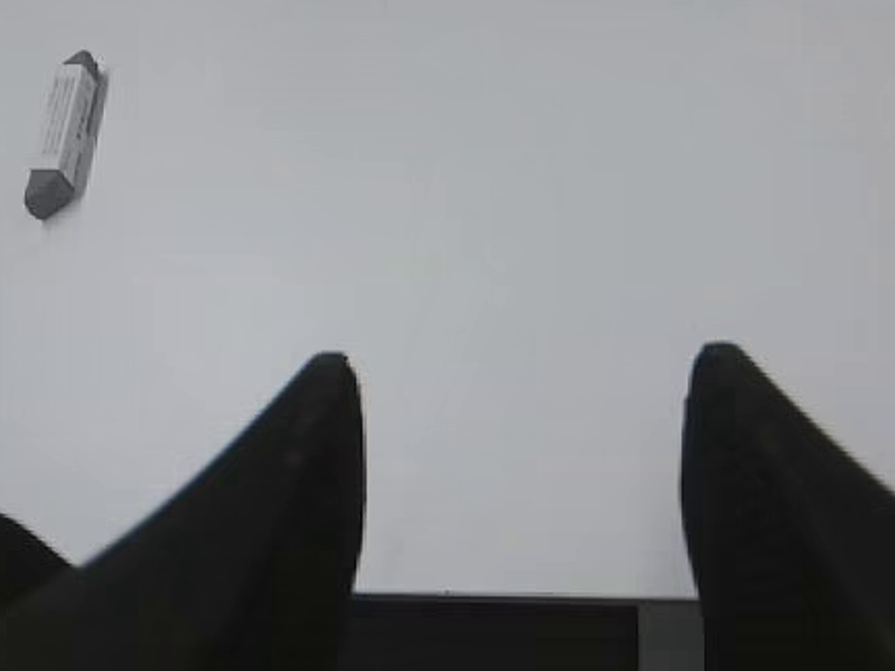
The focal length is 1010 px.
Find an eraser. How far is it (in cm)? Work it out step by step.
Location: (61, 160)
Edge pixels: (46, 218), (87, 53)
Size in the image = sqrt((87 - 46)^2 + (218 - 53)^2) = 170 px
Real size: about 6.3 cm
Depth = focal length * real size / size in the image = 1010 * 6.3 / 170 = 37.4 cm
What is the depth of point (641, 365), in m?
0.34
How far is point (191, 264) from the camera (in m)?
0.35
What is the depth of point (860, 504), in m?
0.09
